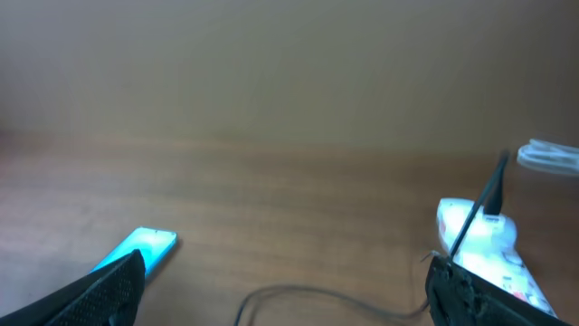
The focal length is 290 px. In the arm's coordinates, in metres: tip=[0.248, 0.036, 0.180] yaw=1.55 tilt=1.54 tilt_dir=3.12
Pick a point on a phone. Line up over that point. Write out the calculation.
Phone: pixel (154, 241)
Where the gripper would land: below the image
Gap right in the image ≈ -0.177 m
Gap up in the image ≈ 0.221 m
Image right, in the arm's axes = (cos(yaw), sin(yaw)) = (cos(1.55), sin(1.55)) = (0.021, 1.000)
Image up, in the arm's axes = (-sin(yaw), cos(yaw)) = (-1.000, 0.021)
Move = gap right * image right + gap up * image up = -0.177 * (0.021, 1.000) + 0.221 * (-1.000, 0.021) = (-0.225, -0.172) m
Goal = tip + move = (0.248, 0.036) + (-0.225, -0.172) = (0.023, -0.136) m
Length of the move = sqrt((-0.225)^2 + (-0.172)^2) = 0.283 m
Lined up before moving (within 0.02 m)? 0.283 >= 0.02, so no
